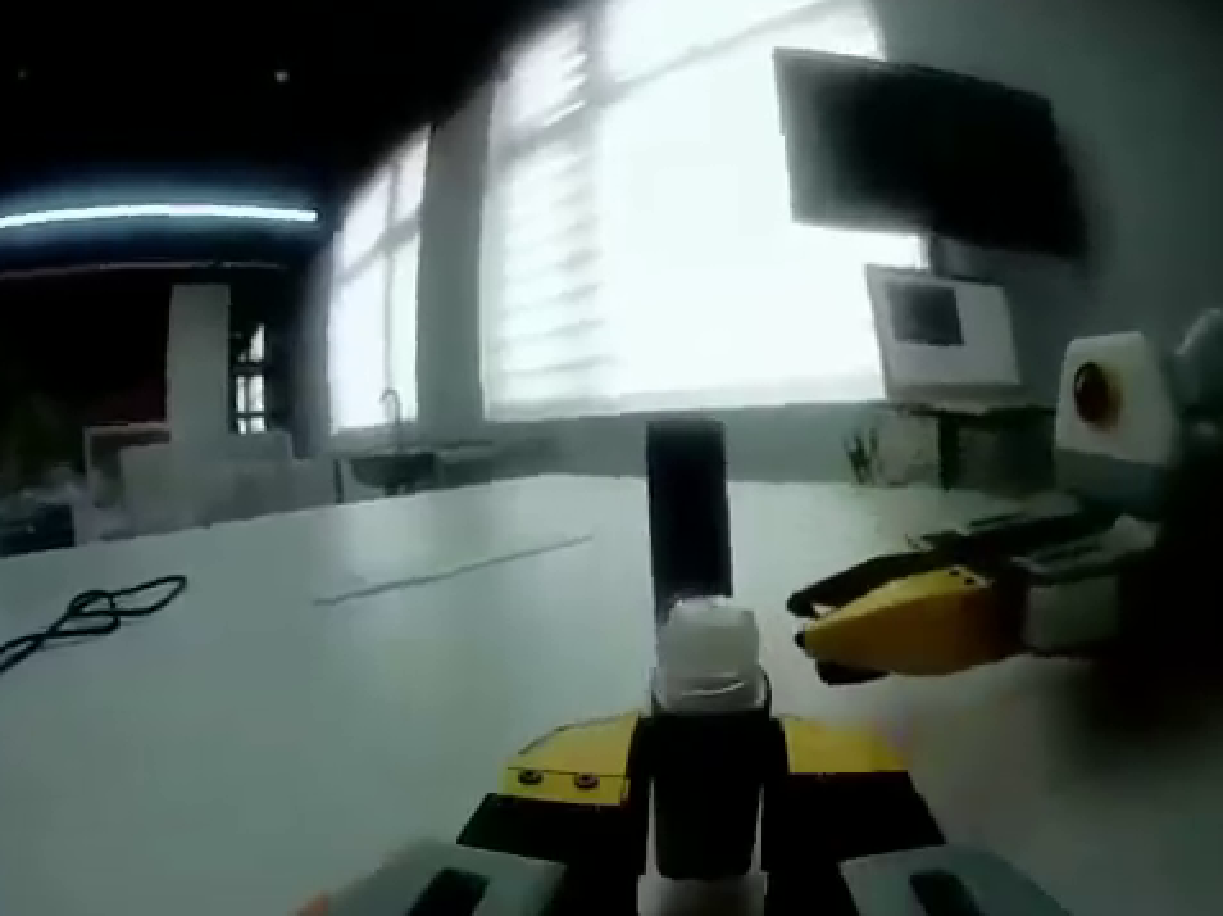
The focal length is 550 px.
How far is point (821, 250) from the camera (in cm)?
125.8
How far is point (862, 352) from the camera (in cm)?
123.5
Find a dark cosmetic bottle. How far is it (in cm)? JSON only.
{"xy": [706, 776], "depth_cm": 10.3}
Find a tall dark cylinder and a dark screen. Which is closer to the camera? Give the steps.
Tall dark cylinder: pixel (690, 511), depth ≈ 22.0 cm
Dark screen: pixel (916, 147), depth ≈ 77.7 cm
Comparison: 22.0 < 77.7
Closer to the camera: tall dark cylinder
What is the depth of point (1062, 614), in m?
0.121
